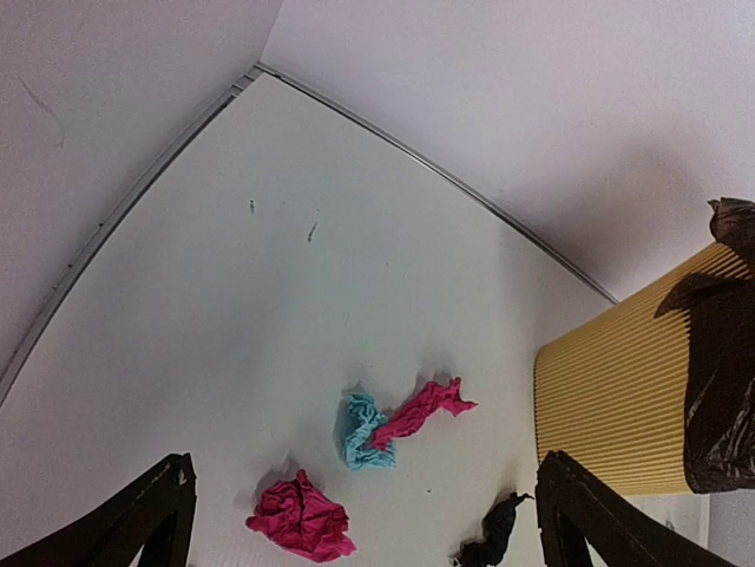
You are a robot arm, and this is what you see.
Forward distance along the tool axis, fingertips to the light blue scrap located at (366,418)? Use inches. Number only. 6.3
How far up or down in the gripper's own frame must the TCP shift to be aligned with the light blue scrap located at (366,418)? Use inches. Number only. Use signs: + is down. 5.4
